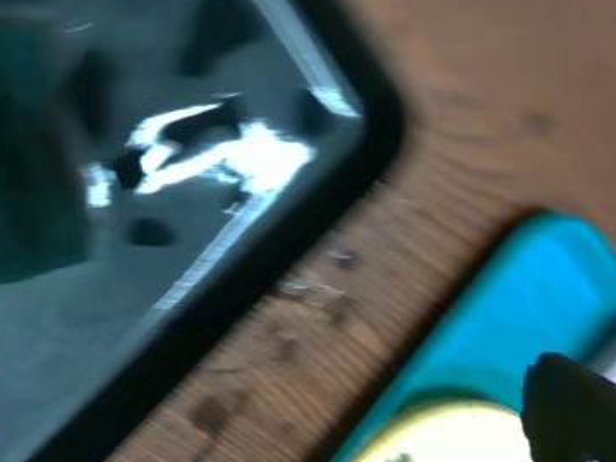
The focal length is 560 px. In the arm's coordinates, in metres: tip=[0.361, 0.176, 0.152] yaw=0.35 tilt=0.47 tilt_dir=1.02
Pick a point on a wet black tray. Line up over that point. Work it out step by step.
Wet black tray: pixel (71, 26)
Spot straight below the gripper: (119, 202)
Gap right in the image: about -0.017 m
Gap up in the image: about 0.071 m
Image right, in the arm's axes = (cos(yaw), sin(yaw)) = (cos(0.35), sin(0.35)) = (0.939, 0.343)
Image up, in the arm's axes = (-sin(yaw), cos(yaw)) = (-0.343, 0.939)
Move = gap right * image right + gap up * image up = -0.017 * (0.939, 0.343) + 0.071 * (-0.343, 0.939) = (-0.040, 0.061) m
Target = tip + move = (0.361, 0.176) + (-0.040, 0.061) = (0.321, 0.237) m
Length of the move = sqrt((-0.040)^2 + 0.061^2) = 0.073 m
Lined up before the move (within 0.02 m)? 0.073 >= 0.02, so no
